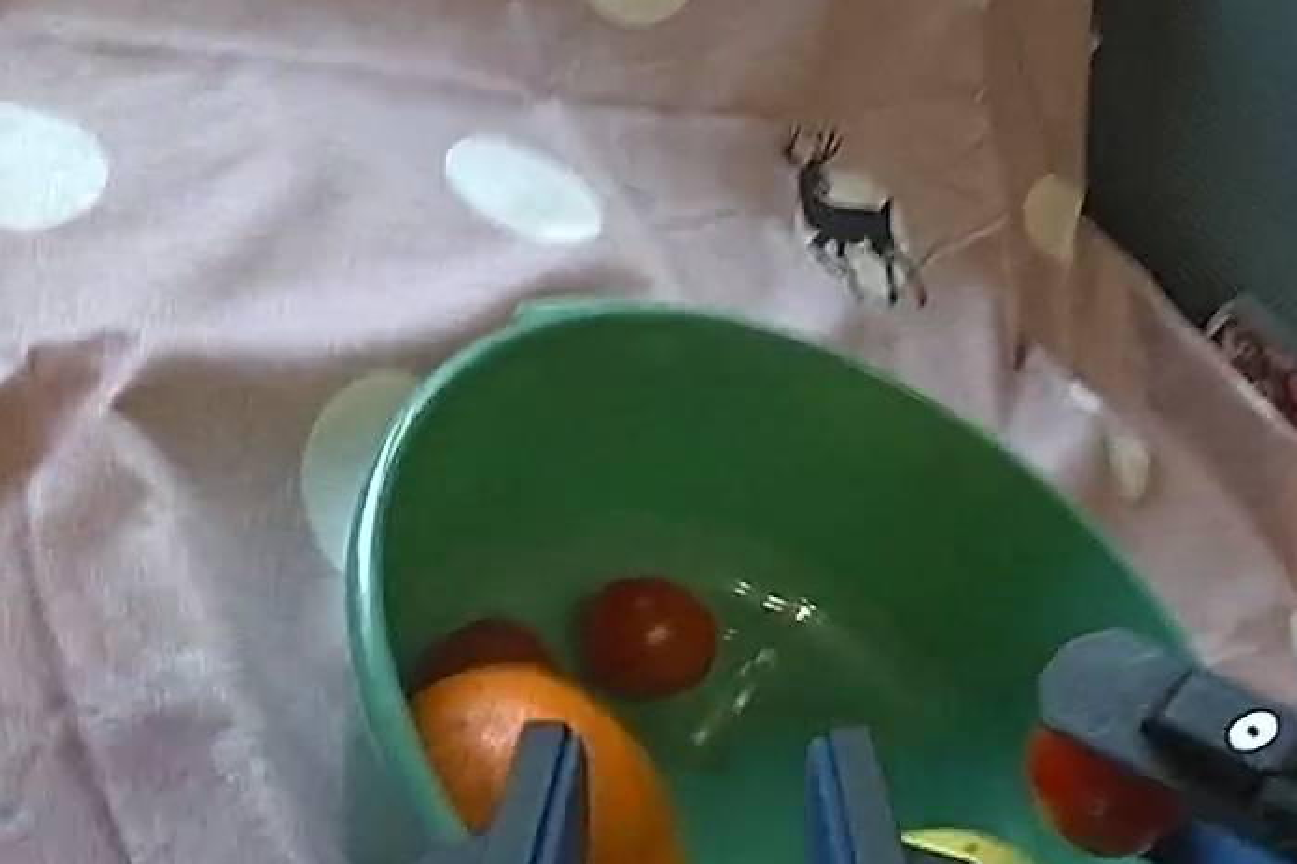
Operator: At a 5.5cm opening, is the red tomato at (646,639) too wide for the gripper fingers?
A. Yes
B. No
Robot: B
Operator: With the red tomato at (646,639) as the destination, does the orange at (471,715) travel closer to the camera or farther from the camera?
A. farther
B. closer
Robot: A
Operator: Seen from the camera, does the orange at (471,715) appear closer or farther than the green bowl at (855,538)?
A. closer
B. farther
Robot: A
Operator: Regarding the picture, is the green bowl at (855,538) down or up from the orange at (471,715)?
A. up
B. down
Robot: A
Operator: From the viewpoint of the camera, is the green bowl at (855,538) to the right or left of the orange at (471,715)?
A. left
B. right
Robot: B
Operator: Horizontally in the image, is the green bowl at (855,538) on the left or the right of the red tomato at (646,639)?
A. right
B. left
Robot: A
